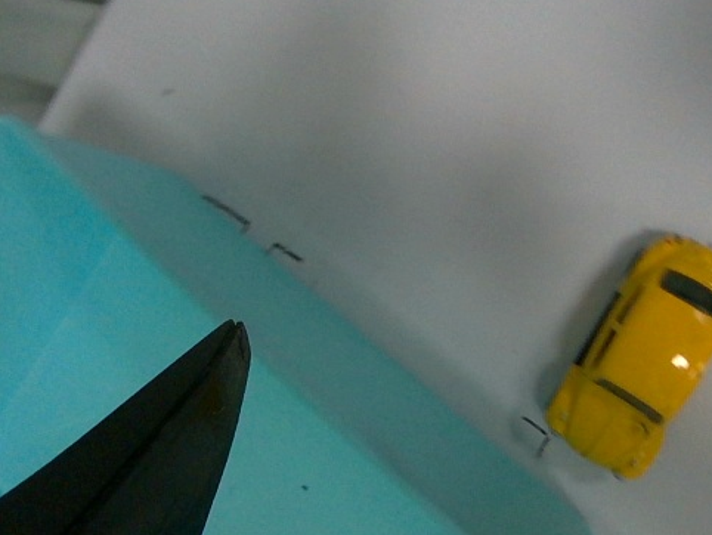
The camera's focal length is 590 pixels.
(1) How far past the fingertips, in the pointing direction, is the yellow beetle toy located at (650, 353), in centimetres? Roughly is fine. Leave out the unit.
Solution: 9
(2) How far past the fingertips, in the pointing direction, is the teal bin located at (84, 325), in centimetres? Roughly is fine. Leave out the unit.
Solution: 20
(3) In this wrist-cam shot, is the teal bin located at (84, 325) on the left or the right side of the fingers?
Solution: left
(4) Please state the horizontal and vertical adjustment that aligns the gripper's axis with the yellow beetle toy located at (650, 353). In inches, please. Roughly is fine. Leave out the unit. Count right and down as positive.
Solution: (3, 4)
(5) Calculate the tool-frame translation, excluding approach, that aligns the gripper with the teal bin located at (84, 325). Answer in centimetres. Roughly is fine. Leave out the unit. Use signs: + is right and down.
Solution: (-22, 18)
